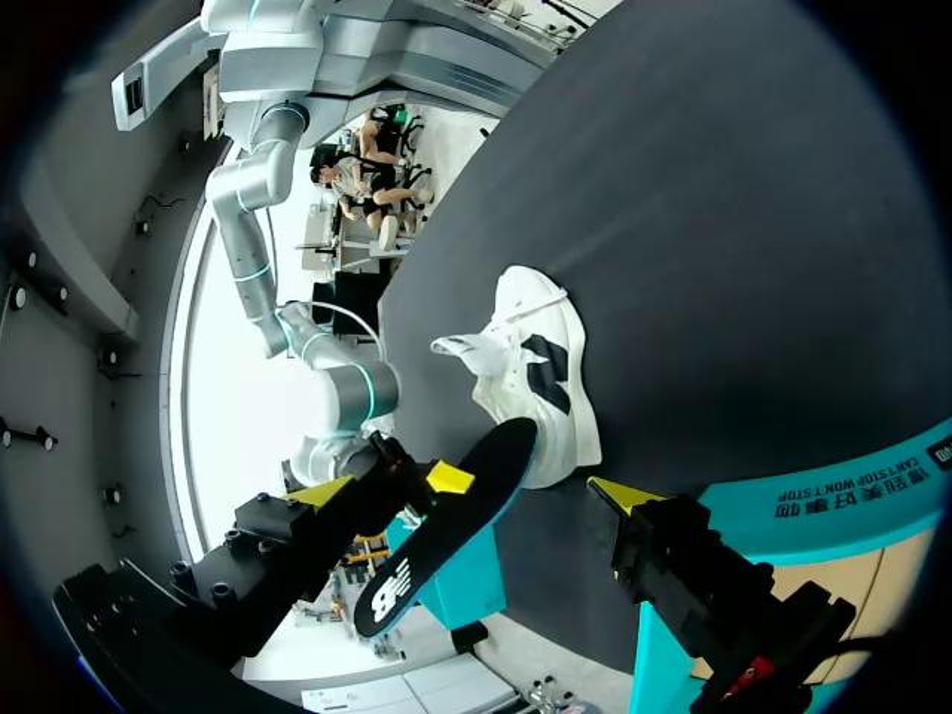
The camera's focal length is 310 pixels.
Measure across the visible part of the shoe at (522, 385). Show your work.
Real size ≈ 14.6 cm
Endpoints: (485, 411), (585, 344)
Size in the image = √((585 − 485)² + (411 − 344)²) = 120 px
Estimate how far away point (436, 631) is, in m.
2.188
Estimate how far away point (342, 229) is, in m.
2.963
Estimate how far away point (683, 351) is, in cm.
25.8
